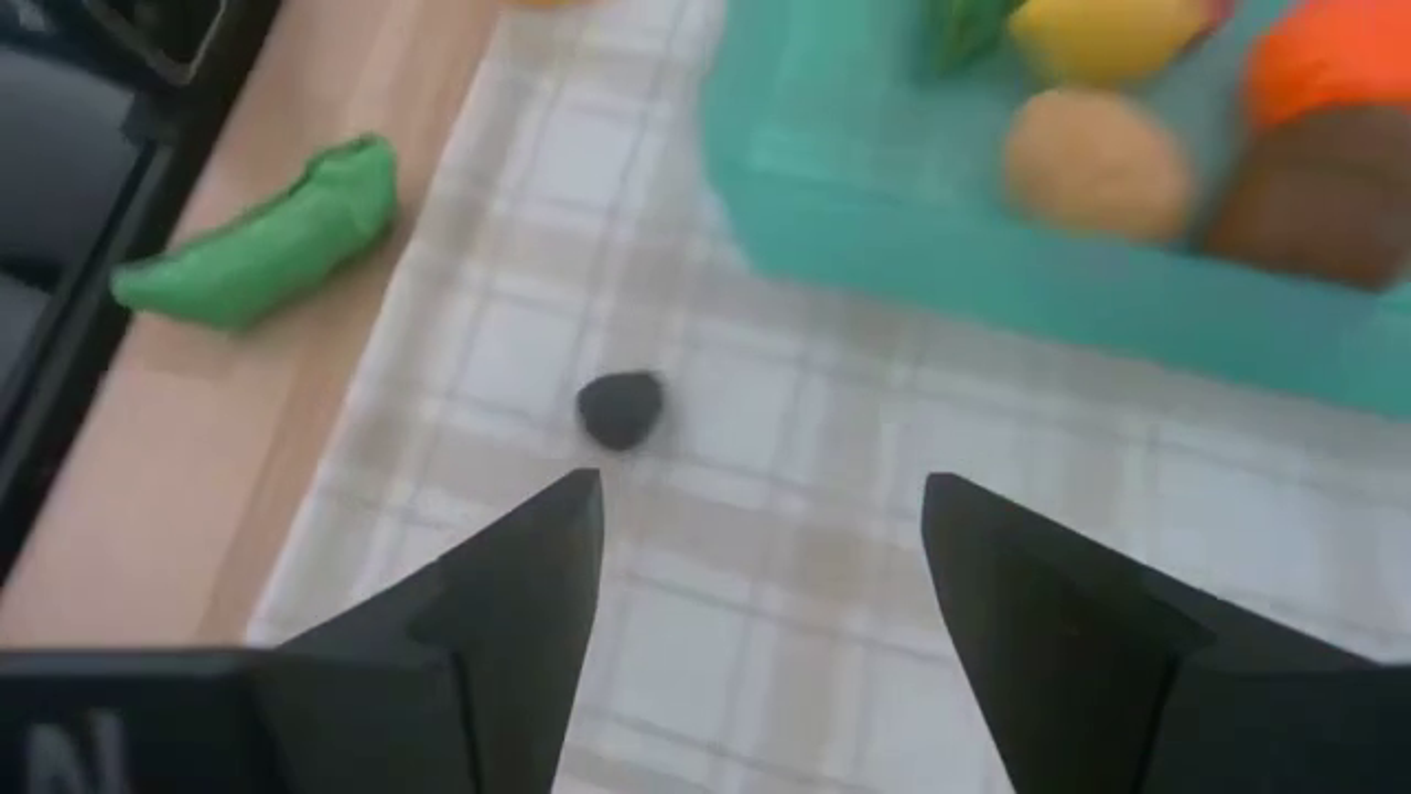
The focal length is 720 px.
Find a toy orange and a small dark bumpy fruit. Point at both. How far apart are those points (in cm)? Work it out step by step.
Toy orange: pixel (1330, 58), depth: about 20.8 cm
Small dark bumpy fruit: pixel (625, 398), depth: about 22.4 cm
Gap in the image plane: about 23.2 cm
Depth gap = 22.4 - 20.8 = 1.6 cm
Total distance = sqrt(gap in the image plane^2 + depth gap^2) = sqrt(23.2^2 + 1.6^2) = 23.3 cm
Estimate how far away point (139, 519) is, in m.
0.232
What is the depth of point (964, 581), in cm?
8.9
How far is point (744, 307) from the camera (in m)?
0.237
